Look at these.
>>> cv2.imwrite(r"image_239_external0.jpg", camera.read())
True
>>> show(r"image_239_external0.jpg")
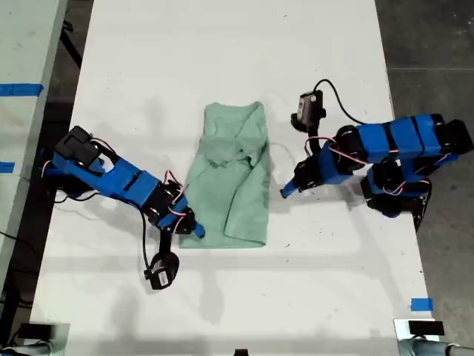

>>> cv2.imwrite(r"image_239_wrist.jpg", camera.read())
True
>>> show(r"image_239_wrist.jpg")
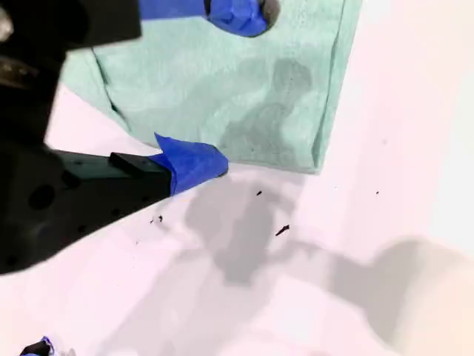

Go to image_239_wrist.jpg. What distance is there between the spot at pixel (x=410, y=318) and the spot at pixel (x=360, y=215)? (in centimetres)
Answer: 3.7
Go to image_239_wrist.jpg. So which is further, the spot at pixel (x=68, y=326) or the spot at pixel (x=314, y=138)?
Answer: spot at pixel (x=68, y=326)
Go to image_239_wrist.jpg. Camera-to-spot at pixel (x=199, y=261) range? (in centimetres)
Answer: 15.3
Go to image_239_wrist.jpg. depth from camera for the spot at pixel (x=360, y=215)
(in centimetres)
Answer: 10.8
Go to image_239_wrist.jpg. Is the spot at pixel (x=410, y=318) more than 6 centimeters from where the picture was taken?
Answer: Yep
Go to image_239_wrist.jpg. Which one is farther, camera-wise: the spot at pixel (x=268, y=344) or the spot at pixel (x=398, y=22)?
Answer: spot at pixel (x=268, y=344)
